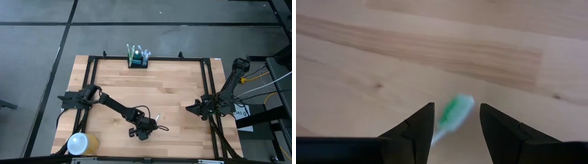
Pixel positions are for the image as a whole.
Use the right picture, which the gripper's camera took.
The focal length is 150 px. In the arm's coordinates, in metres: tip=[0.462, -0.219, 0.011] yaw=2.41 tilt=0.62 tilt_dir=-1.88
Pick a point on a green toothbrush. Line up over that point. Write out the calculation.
Green toothbrush: pixel (453, 114)
Going straight down, the gripper lands at: (460, 109)
Error right in the picture ≈ -0.006 m
Error up in the picture ≈ -0.004 m
Picture right, in the arm's axes = (cos(yaw), sin(yaw)) = (cos(2.41), sin(2.41)) = (-0.744, 0.668)
Picture up, in the arm's axes = (-sin(yaw), cos(yaw)) = (-0.668, -0.744)
Move = error right × picture right + error up × picture up = -0.006 × (-0.744, 0.668) + (-0.004) × (-0.668, -0.744) = (0.007, -0.001) m
New position = tip + move = (0.462, -0.219) + (0.007, -0.001) = (0.469, -0.220) m
Distance to move = √(0.007² + (-0.001)²) = 0.007 m
Lined up to begin with (within 0.02 m)? 0.007 < 0.02, so yes
